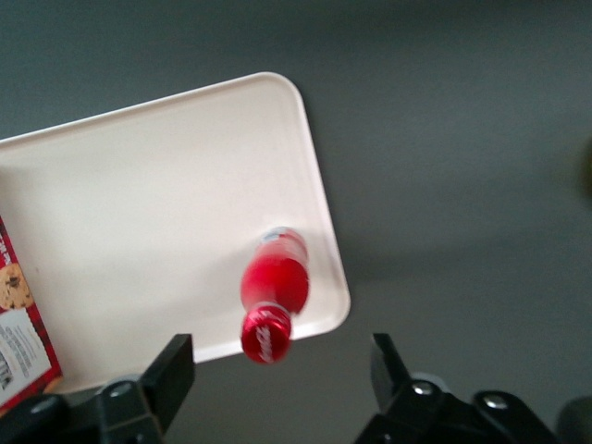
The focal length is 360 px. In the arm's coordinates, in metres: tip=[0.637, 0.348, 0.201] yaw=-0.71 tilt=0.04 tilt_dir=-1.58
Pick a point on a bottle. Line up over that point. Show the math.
Bottle: pixel (273, 295)
Spot straight below the gripper: (282, 285)
Gap right in the picture ≈ -0.006 m
Gap up in the picture ≈ -0.005 m
Picture right, in the arm's axes = (cos(yaw), sin(yaw)) = (cos(-0.71), sin(-0.71)) = (0.758, -0.652)
Picture up, in the arm's axes = (-sin(yaw), cos(yaw)) = (0.652, 0.758)
Move = gap right × picture right + gap up × picture up = -0.006 × (0.758, -0.652) + (-0.005) × (0.652, 0.758) = (-0.008, 0.000) m
Target = tip + move = (0.637, 0.348) + (-0.008, 0.000) = (0.629, 0.348) m
Distance to move = √((-0.008)² + 0.000²) = 0.008 m
Lined up before moving (within 0.02 m)? 0.008 < 0.02, so yes
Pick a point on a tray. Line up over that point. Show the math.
Tray: pixel (166, 212)
Spot straight below the gripper: (282, 285)
Gap right in the picture ≈ -0.119 m
Gap up in the picture ≈ 0.032 m
Picture right, in the arm's axes = (cos(yaw), sin(yaw)) = (cos(-0.71), sin(-0.71)) = (0.758, -0.652)
Picture up, in the arm's axes = (-sin(yaw), cos(yaw)) = (0.652, 0.758)
Move = gap right × picture right + gap up × picture up = -0.119 × (0.758, -0.652) + 0.032 × (0.652, 0.758) = (-0.069, 0.102) m
Target = tip + move = (0.637, 0.348) + (-0.069, 0.102) = (0.568, 0.450) m
Distance to move = √((-0.069)² + 0.102²) = 0.123 m
Lined up before moving (within 0.02 m)? 0.123 ≥ 0.02, so no
